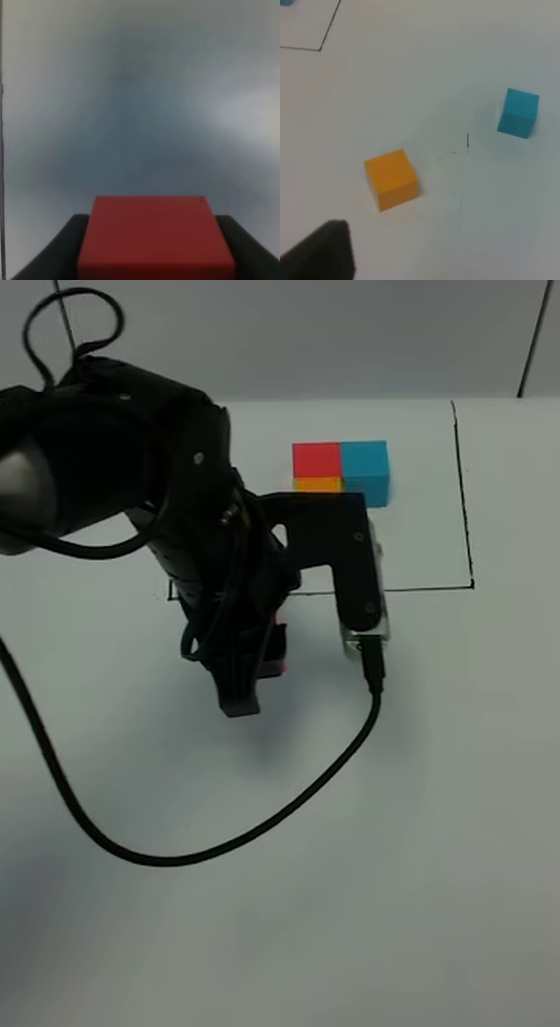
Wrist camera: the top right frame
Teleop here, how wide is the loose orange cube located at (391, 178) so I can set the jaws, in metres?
0.043 metres
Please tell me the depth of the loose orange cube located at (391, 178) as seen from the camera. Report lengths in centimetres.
35.7 centimetres
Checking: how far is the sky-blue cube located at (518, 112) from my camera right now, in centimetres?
43.4 centimetres
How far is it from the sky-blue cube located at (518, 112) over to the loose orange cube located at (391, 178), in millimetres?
170 millimetres
